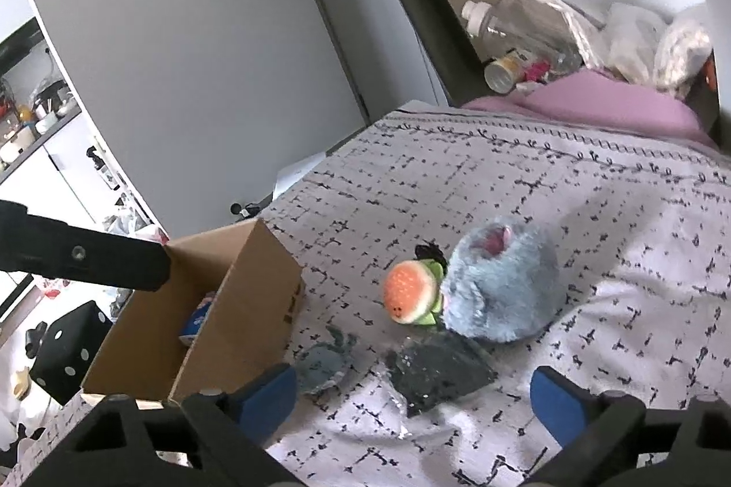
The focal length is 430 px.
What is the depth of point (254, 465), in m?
0.06
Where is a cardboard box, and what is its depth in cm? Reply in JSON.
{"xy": [255, 278], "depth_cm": 36.2}
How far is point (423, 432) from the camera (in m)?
0.27
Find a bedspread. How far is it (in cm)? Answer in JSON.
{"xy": [709, 273], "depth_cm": 28.5}
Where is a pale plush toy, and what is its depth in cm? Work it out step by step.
Pixel: (502, 288)
Opposite edges: (442, 282), (559, 277)
Apparent size = sqrt((559 - 442)^2 + (282 - 277)^2) = 117 px
Physical size ≈ 8.4 cm
Depth = focal length * physical size / apparent size = 430 * 8.4 / 117 = 30.9 cm
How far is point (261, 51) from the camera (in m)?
1.33
